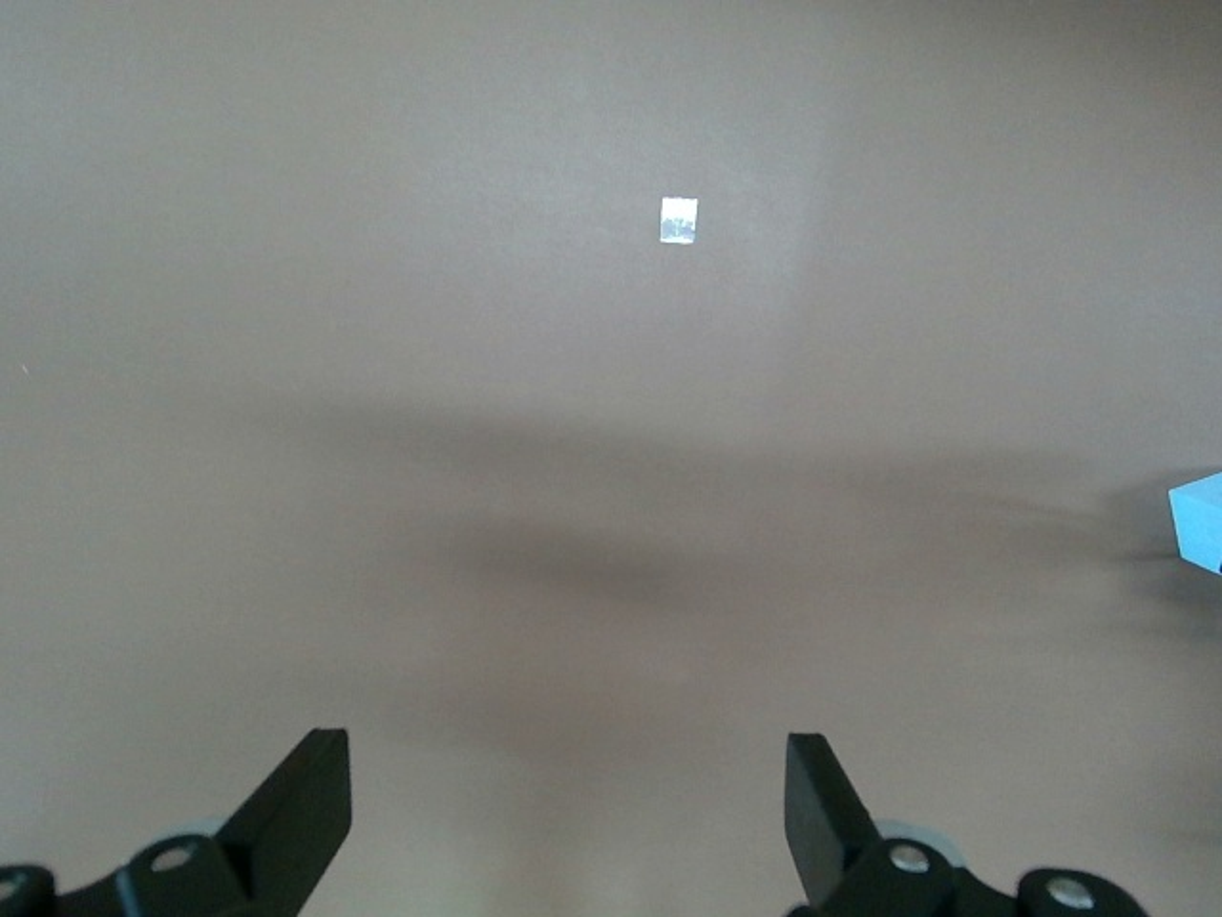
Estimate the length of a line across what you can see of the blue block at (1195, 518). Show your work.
True size ≈ 6.4 cm
Edge pixels: (1195, 482), (1195, 564)
Size in the image = 564 - 482 = 82 px
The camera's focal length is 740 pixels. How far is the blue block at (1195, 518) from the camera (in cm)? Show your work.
Depth = focal length · true size / size in the image = 740 · 6.4 / 82 = 57.8 cm
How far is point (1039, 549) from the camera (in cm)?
58.1
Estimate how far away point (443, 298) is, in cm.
52.6
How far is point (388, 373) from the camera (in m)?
0.537
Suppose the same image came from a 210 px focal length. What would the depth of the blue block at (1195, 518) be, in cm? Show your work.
Depth = focal length · true size / size in the image = 210 · 6.4 / 82 = 16.4 cm
